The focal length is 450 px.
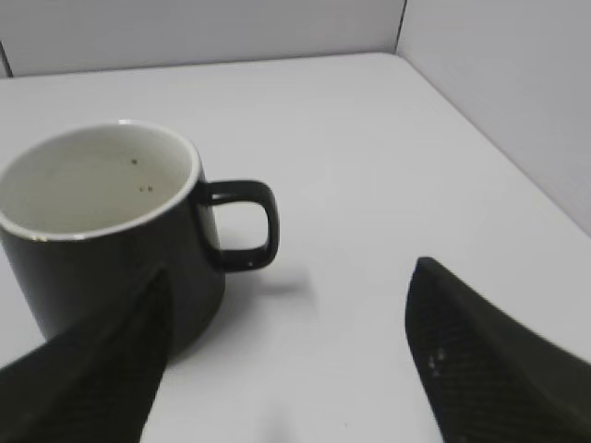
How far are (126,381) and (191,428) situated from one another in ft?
0.395

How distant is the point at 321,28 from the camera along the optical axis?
1.541ft

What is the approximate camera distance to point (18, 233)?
0.507ft

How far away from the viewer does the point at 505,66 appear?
346 millimetres

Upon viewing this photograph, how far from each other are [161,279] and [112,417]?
33 mm

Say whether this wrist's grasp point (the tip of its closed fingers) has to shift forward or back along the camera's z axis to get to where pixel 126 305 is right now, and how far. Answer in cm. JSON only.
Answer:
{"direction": "back", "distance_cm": 2.7}

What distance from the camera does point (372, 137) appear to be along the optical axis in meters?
0.377

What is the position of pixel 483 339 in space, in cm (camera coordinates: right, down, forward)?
(3.4, 2.4, 8.3)

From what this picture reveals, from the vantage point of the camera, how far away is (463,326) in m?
0.090

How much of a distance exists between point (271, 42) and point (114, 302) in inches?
16.33

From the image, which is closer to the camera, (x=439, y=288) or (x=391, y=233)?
(x=439, y=288)

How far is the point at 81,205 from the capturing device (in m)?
0.222

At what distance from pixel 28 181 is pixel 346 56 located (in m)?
0.382

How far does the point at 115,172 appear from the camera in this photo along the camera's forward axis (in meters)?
0.226

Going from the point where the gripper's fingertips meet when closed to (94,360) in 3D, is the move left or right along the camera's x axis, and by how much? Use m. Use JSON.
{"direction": "left", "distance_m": 0.033}

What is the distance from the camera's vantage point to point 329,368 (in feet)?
0.716

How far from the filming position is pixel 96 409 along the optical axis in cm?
7.6

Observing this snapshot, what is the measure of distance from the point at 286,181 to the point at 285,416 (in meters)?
0.167

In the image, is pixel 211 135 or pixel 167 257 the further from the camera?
pixel 211 135

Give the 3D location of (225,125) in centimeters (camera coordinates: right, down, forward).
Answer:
(-6.0, -6.6, 37.7)

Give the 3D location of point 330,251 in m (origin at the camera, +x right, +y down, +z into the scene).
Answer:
(0.020, 0.029, 0.276)

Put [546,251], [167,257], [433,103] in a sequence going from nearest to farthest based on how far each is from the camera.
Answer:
[167,257]
[546,251]
[433,103]

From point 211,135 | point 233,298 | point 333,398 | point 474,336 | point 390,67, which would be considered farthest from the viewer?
point 390,67

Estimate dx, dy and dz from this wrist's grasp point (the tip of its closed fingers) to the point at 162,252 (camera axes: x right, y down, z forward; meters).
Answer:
(-0.050, -0.007, 0.052)

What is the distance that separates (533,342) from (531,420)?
1.8cm

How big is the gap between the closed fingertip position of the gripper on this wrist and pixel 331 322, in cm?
12.4
